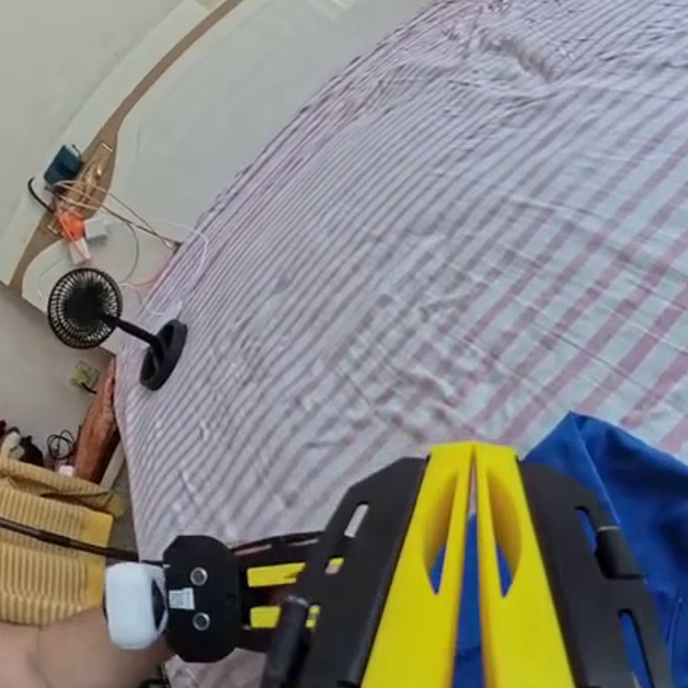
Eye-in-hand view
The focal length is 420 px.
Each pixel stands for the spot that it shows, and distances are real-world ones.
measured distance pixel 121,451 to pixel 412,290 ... 119.9 cm
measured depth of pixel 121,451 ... 131.2 cm
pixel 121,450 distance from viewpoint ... 131.0 cm
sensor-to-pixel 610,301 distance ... 33.9 cm
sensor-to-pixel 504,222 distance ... 49.0 cm
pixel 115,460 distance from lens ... 132.0 cm
